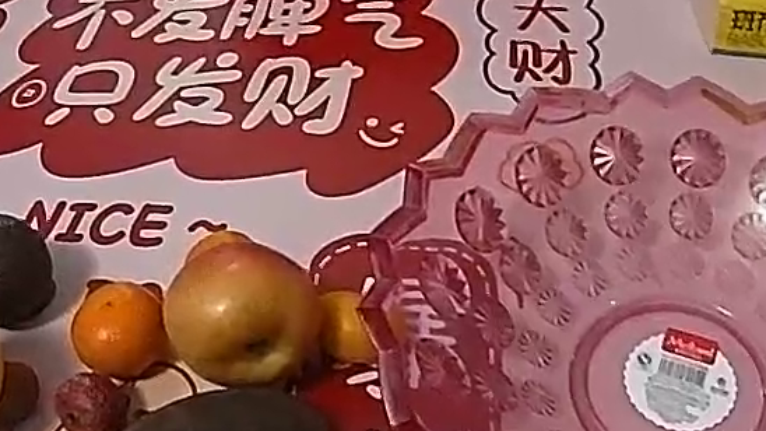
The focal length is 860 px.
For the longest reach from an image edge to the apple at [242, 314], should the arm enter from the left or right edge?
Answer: Right.
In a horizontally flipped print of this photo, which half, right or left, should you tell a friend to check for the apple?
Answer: Right.
